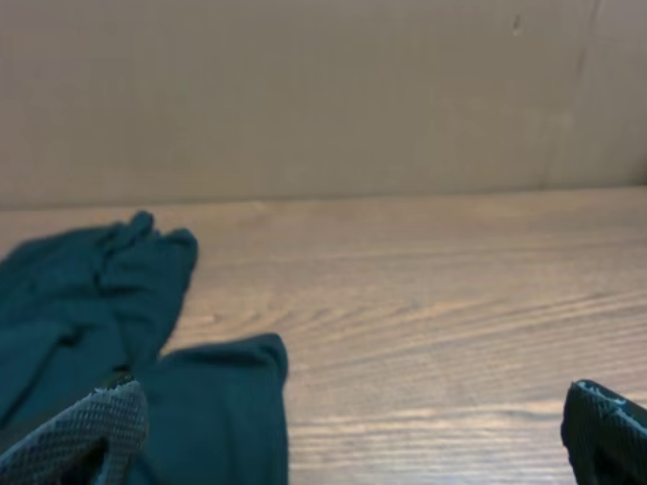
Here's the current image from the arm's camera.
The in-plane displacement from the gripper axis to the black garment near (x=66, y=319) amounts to 9 inches to the left and 6 inches down.
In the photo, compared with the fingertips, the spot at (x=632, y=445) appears lower.
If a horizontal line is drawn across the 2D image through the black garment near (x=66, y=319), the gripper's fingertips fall below it.
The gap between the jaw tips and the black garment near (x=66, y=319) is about 14 inches.
